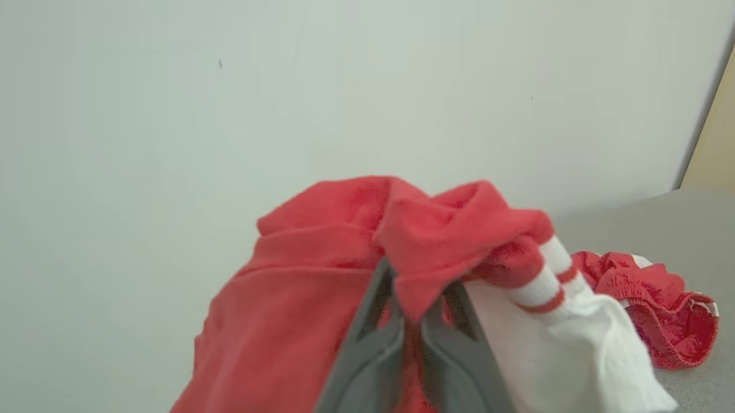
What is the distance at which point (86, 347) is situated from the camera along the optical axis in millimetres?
554

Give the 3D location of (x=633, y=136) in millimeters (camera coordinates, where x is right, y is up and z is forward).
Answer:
(615, 163, 1088)

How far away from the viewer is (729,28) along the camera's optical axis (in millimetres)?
1165

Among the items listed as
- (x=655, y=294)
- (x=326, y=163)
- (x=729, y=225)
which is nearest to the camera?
(x=655, y=294)

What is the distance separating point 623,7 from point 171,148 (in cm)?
83.2

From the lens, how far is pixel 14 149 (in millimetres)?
446

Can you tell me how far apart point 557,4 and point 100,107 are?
0.678 m

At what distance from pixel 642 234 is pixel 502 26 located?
0.456 m

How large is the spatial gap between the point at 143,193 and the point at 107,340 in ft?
0.594

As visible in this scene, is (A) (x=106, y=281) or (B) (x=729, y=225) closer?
(A) (x=106, y=281)

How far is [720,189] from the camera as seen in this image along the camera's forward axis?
116.2cm

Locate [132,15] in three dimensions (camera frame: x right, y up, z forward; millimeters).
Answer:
(-214, 174, 459)

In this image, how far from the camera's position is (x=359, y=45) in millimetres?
608

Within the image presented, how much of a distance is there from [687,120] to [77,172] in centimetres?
136.3

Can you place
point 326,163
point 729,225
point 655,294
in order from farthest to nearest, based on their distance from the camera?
point 729,225 → point 326,163 → point 655,294

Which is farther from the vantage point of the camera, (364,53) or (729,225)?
(729,225)

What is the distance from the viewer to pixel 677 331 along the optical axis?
529 mm

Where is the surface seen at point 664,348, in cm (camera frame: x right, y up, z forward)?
(31.6, -15.2, 49.1)

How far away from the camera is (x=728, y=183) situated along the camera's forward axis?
1.147 metres

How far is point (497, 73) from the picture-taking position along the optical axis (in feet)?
2.492

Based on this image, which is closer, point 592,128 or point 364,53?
point 364,53

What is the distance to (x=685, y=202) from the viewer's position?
3.432 ft

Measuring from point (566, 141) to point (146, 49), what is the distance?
754 millimetres
